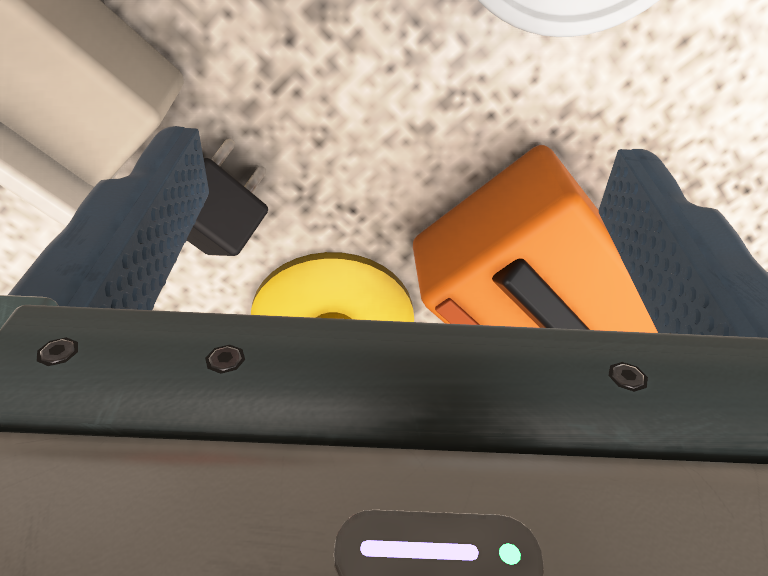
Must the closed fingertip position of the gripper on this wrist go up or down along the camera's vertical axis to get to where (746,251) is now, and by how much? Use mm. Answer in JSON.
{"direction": "down", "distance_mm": 25}

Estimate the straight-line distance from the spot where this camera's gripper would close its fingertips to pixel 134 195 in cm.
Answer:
7.1

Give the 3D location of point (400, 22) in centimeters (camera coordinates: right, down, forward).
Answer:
(0.7, -11.0, 24.1)

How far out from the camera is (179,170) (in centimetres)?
14.0

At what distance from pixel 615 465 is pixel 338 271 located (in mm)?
253

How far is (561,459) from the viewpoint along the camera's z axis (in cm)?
6.4

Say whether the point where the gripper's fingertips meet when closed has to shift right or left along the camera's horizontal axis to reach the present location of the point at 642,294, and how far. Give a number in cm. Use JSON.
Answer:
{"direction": "right", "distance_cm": 5.4}

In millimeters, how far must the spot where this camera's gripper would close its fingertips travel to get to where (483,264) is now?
103

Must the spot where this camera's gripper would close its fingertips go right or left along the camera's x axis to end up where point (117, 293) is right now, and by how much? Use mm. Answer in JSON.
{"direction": "left", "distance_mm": 56}

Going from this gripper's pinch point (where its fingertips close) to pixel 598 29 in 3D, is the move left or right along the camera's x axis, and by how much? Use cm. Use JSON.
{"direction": "right", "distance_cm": 6.7}

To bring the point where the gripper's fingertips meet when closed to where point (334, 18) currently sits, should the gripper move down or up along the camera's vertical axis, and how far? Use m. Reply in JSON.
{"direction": "up", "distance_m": 0.078}

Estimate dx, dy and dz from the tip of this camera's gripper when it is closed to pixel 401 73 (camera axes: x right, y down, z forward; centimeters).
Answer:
(0.1, -6.1, 9.4)

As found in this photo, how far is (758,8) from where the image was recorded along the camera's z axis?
0.246 metres

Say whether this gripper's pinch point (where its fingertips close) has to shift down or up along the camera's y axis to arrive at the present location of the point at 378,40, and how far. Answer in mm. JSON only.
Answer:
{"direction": "up", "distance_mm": 72}

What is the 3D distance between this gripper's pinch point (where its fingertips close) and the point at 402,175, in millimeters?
127

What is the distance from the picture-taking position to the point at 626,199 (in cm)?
14.6

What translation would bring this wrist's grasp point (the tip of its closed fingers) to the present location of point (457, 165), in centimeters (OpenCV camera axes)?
(2.9, -2.7, 12.3)

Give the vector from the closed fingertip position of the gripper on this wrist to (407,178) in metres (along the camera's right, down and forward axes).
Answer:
(0.005, -0.022, 0.126)

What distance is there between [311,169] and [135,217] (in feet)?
0.550

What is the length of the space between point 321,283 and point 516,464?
0.840 ft
